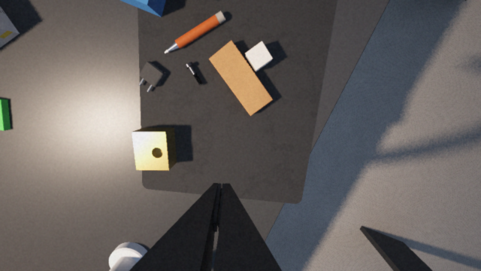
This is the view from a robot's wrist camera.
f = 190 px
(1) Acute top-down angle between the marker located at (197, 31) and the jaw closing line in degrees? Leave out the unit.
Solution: 30
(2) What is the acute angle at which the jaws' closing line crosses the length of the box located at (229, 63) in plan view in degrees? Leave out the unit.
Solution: 52
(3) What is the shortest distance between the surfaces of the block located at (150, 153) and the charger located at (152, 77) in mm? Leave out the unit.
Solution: 71
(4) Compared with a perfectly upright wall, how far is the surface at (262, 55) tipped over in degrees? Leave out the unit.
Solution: 90
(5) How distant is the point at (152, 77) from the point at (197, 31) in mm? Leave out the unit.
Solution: 117
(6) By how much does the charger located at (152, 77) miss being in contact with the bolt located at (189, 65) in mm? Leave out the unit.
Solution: 42
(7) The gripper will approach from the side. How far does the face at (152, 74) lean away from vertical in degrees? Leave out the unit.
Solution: 90
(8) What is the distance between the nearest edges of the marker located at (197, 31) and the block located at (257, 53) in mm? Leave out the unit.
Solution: 69
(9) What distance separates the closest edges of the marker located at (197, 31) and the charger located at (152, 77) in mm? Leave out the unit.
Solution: 30
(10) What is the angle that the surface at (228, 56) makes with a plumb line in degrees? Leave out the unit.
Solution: 90
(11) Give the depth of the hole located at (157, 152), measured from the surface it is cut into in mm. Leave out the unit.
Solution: 15
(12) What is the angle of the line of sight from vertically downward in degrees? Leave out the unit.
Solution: 13
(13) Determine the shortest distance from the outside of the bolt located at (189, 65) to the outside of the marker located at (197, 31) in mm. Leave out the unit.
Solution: 29
